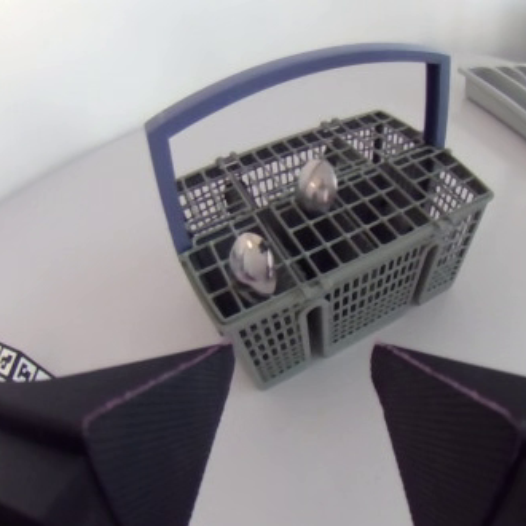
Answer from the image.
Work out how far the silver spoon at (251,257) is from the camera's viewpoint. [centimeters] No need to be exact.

Roughly 19 centimeters

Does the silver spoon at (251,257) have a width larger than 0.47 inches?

Yes

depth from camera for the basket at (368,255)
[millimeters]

Roughly 212 millimeters

